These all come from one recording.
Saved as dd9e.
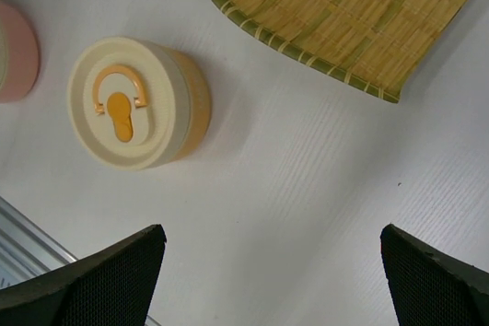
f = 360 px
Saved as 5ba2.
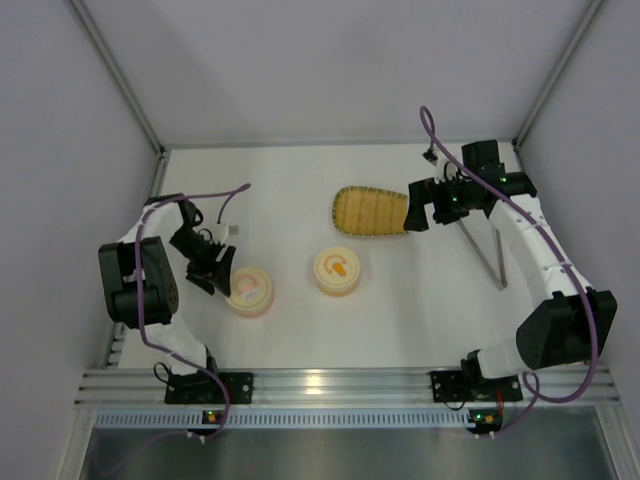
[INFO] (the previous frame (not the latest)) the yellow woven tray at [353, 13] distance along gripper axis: 206 millimetres
